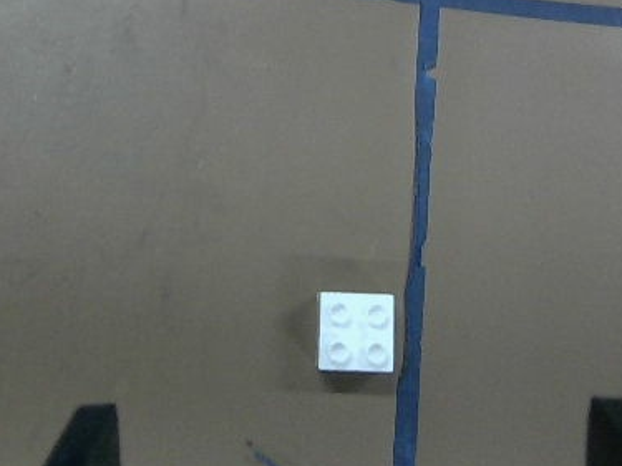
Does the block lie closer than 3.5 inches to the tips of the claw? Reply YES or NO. NO
